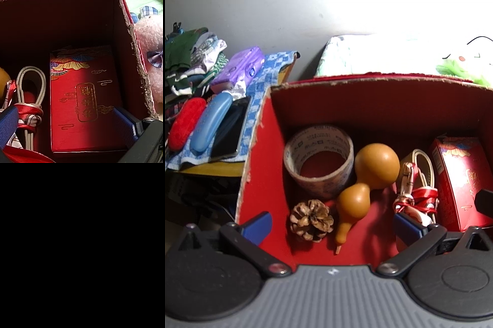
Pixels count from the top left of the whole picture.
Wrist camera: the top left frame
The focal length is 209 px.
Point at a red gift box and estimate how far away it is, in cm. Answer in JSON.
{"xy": [83, 94], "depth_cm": 22.9}
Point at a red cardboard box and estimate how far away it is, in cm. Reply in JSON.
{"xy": [137, 59], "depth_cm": 14.9}
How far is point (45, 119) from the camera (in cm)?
24.6
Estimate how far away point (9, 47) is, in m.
0.284
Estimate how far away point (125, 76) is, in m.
0.209
